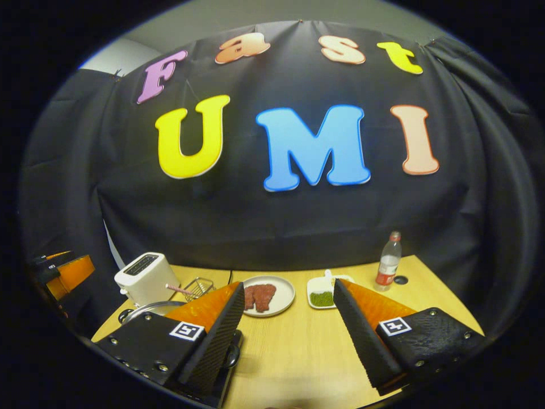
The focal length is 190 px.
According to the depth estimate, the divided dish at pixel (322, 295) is 0.479 m from the camera.
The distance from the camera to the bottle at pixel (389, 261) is 0.424 m.
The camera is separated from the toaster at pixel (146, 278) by 0.418 m.
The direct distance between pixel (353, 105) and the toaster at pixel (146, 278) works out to 0.931 m.
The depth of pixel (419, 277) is 0.435 m.
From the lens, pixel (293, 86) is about 0.529 m away.
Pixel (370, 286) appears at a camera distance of 0.482 m.
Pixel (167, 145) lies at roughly 0.606 m from the camera.
